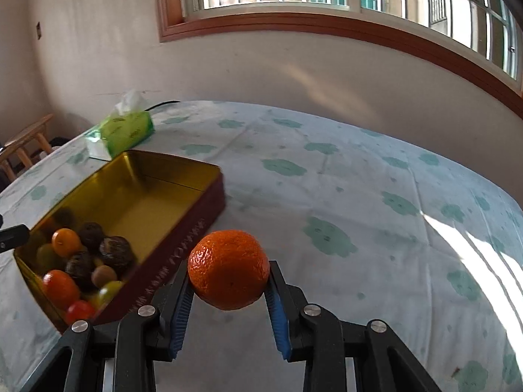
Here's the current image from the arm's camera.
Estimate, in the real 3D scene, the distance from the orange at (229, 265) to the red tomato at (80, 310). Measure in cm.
Approximately 15.9 cm.

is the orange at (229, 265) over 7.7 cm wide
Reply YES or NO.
NO.

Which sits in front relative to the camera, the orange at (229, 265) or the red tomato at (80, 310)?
The orange.

